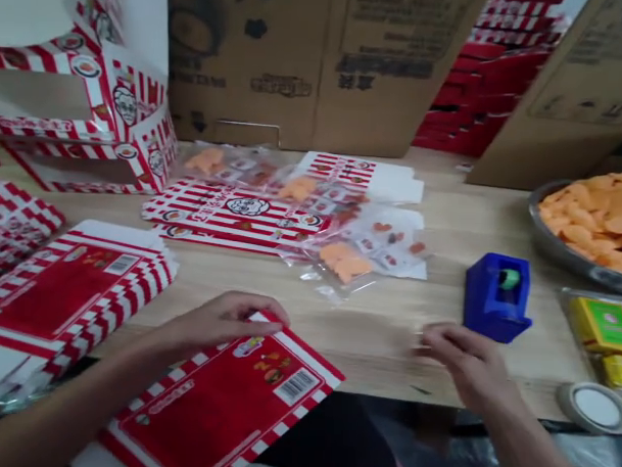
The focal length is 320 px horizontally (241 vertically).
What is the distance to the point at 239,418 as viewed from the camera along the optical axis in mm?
279

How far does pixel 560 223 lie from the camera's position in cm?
53.9

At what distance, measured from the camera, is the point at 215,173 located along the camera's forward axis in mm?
634

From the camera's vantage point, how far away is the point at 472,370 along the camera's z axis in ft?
0.95

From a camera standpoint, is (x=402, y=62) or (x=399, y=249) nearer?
(x=399, y=249)

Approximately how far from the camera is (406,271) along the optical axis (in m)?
0.50

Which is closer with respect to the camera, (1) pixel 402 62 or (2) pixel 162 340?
(2) pixel 162 340

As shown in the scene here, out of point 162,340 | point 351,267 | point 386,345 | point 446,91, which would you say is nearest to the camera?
point 162,340

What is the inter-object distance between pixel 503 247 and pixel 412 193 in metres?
0.22

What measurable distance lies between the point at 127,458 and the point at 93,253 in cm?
31.6

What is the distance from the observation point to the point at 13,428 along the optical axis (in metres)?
0.21

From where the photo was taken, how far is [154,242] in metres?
0.46

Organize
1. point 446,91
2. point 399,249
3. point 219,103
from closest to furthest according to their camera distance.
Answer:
1. point 399,249
2. point 219,103
3. point 446,91

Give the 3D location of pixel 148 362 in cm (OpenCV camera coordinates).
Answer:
(-14.0, 14.7, 26.0)

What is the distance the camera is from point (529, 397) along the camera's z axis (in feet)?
1.20

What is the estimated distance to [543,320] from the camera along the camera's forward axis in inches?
18.36

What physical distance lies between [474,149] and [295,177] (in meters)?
0.49

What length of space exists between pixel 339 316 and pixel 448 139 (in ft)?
2.23

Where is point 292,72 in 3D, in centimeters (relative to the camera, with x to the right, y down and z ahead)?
(-3.5, -38.3, 62.1)

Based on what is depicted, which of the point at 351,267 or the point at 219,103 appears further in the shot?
the point at 219,103

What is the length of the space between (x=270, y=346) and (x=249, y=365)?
30 mm

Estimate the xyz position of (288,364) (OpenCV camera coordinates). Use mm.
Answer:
(-23, 176, 310)

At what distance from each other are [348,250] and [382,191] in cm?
23.3
